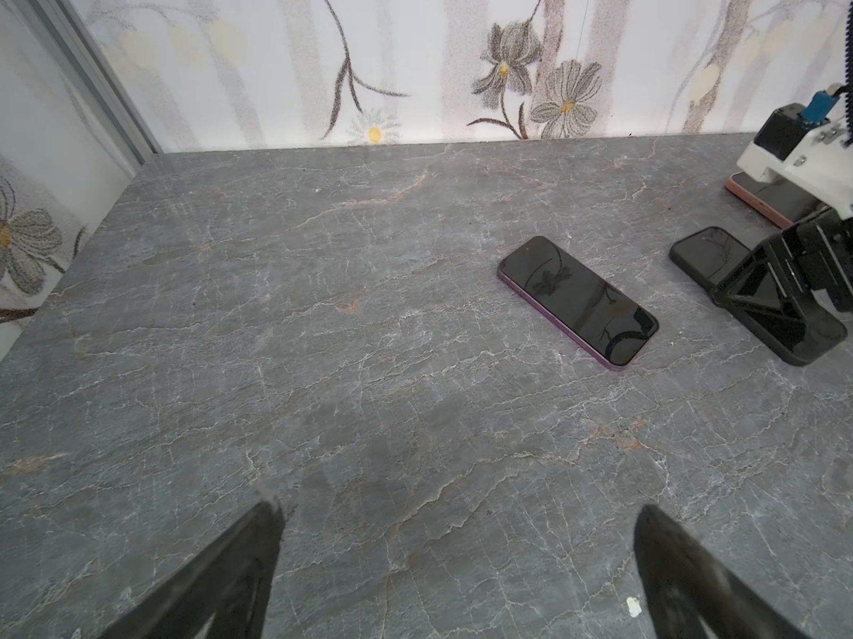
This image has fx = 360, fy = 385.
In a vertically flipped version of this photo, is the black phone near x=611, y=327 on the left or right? Right
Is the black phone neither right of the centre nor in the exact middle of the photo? No
